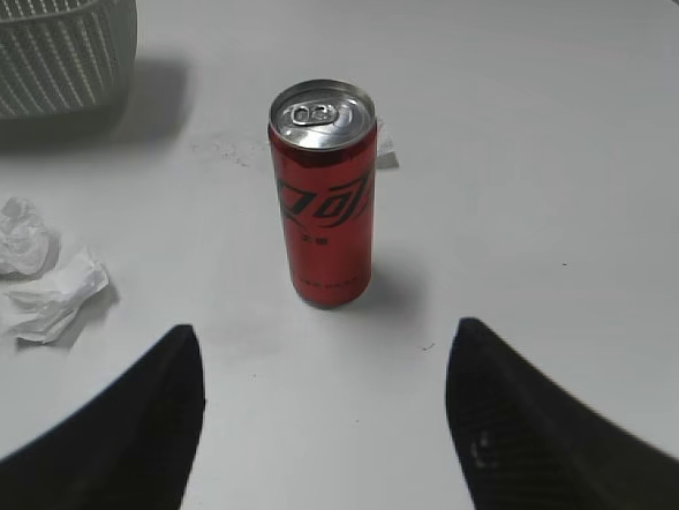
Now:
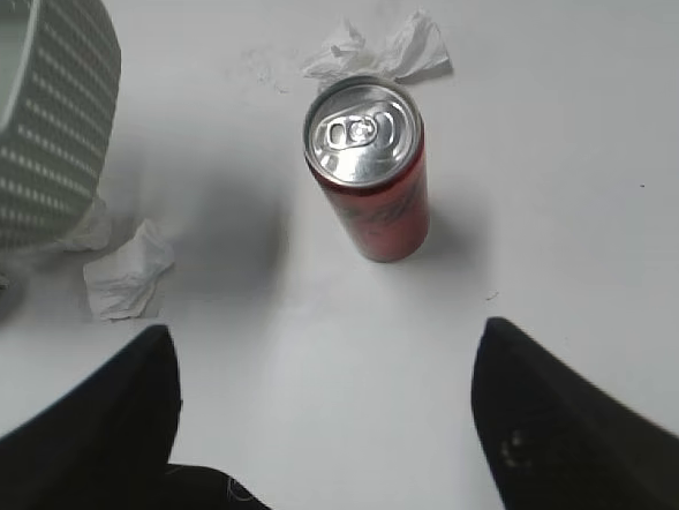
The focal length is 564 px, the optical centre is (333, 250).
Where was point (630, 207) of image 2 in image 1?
[553, 280]
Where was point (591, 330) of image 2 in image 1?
hidden
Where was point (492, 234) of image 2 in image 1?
[429, 293]
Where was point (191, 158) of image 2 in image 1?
[146, 207]
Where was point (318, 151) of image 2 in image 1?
[282, 127]
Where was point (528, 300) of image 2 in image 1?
hidden
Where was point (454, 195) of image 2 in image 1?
[395, 258]
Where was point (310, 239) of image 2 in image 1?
[252, 284]
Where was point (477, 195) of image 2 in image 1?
[416, 260]
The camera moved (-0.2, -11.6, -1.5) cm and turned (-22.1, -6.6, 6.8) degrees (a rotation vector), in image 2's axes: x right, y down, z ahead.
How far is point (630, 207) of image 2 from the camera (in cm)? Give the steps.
Match in image 1: (553, 280)
Lens distortion: small
Without the rotation = (553, 280) rotated by (22.1, 6.6, -6.8) degrees = (639, 16)
Disparity in y = 16 - 207 = -191 px
Pixels from centre = 16 - 250 = -234 px
Depth = (focal length × move down - pixels from centre × move ahead) / disparity = (564 × (-11.6) - (-234) × (-1.5)) / (-191) = (-6542.4 - 351) / (-191) = -6893.4 / (-191) = 36.1 cm
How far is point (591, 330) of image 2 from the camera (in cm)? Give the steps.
Match in image 1: hidden, so can't triangulate
Estimated depth ≈ 34.6 cm
